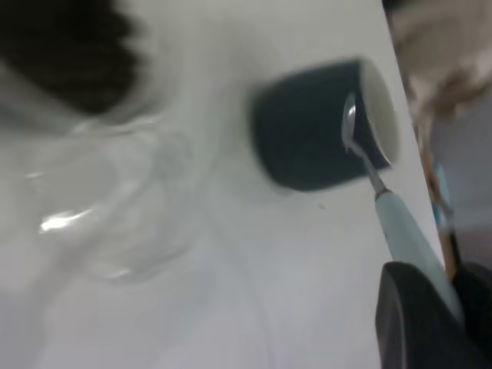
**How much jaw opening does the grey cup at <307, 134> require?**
roughly 11.2 cm

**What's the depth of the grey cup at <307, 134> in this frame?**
roughly 32.9 cm

